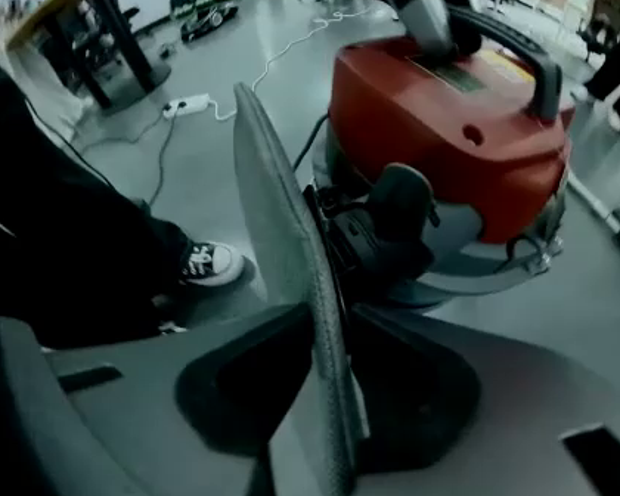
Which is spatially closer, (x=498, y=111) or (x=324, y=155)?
(x=498, y=111)

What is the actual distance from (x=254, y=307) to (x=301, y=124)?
0.616 meters

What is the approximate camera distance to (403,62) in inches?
4.68

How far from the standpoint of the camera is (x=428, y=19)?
0.090m

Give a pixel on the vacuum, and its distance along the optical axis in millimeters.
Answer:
(459, 135), 92 millimeters

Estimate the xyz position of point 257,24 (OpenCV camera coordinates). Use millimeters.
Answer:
(-490, -1799, 1257)

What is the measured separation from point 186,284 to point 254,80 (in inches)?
37.48

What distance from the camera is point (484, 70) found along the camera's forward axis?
0.376 ft

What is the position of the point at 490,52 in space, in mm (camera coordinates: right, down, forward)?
(188, -192, 130)

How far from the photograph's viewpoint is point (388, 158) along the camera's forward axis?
0.128 m

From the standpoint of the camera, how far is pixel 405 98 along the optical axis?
10.3cm

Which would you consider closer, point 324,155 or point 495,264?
point 495,264

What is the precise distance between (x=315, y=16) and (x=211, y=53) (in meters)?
0.892

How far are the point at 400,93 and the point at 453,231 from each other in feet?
0.302

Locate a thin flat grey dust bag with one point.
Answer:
(290, 251)

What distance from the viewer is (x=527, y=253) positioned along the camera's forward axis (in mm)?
142

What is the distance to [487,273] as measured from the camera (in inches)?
6.45

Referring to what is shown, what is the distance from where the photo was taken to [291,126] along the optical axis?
72.3 cm

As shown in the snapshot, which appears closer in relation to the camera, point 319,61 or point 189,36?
point 319,61
